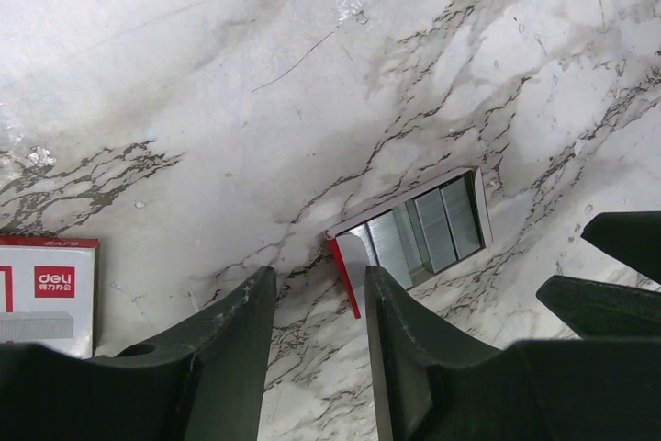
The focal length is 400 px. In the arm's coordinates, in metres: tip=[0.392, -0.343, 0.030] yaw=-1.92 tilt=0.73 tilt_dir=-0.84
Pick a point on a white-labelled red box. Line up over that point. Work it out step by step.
White-labelled red box: pixel (22, 285)
Going straight down, the gripper lands at: (312, 266)
Offset right in the picture ~ -0.091 m
Offset up in the picture ~ 0.010 m (measured parallel to the ground, though from here the point appears below the landing spot)
Picture right, in the arm's axes = (cos(yaw), sin(yaw)) = (cos(-1.92), sin(-1.92)) = (-0.342, -0.940)
Picture up, in the arm's axes = (-sin(yaw), cos(yaw)) = (0.940, -0.342)
Move = offset right * picture right + offset up * picture up = -0.091 * (-0.342, -0.940) + 0.010 * (0.940, -0.342) = (0.041, 0.082) m
Goal = tip + move = (0.392, -0.343) + (0.041, 0.082) = (0.433, -0.261) m
Length of the move = sqrt(0.041**2 + 0.082**2) = 0.092 m
Lined up before the move (within 0.02 m)? 0.092 >= 0.02, so no
